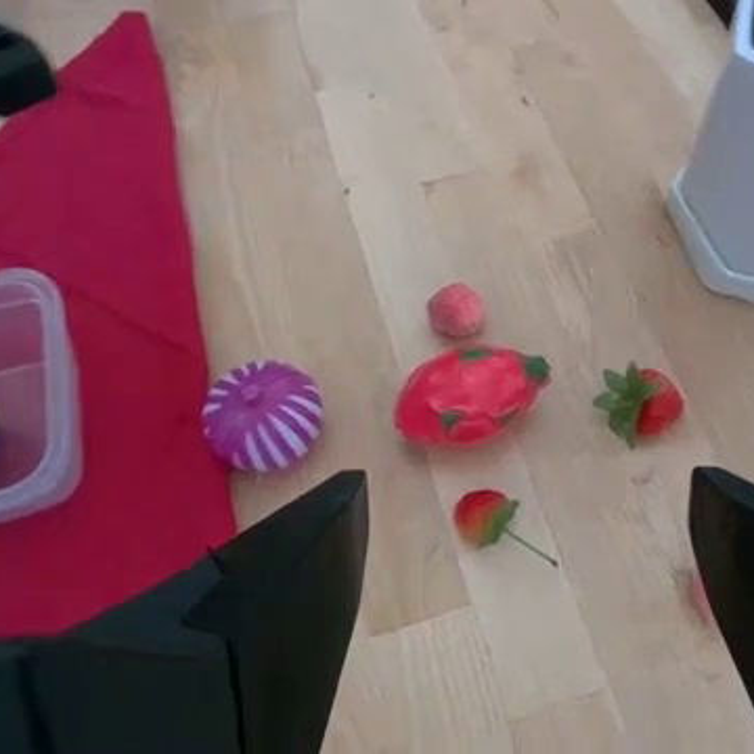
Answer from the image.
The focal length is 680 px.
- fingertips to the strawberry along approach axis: 0.209 m.
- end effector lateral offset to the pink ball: 0.013 m to the left.
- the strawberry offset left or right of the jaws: 0.075 m to the right.
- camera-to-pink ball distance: 0.357 m.
